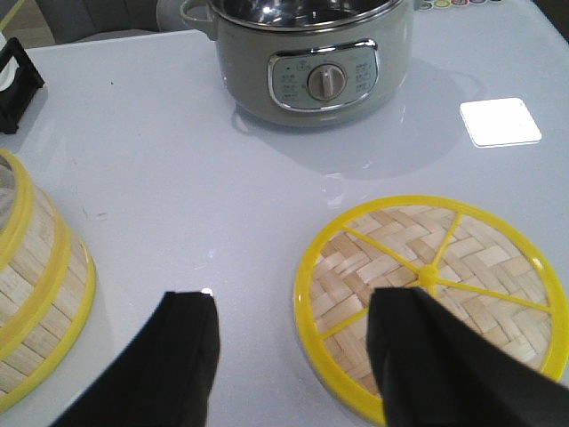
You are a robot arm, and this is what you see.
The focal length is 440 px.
Could you check which is nearer to the camera, the point at <424, 316> or the point at <111, 18>?
(A) the point at <111, 18> (B) the point at <424, 316>
=> (B) the point at <424, 316>
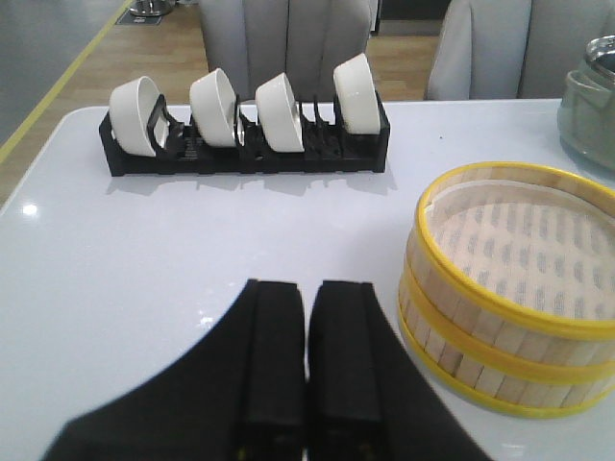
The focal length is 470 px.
Could you check which is nearer to the camera, the point at <88, 338> or the point at <306, 131>?
(A) the point at <306, 131> (B) the point at <88, 338>
=> (B) the point at <88, 338>
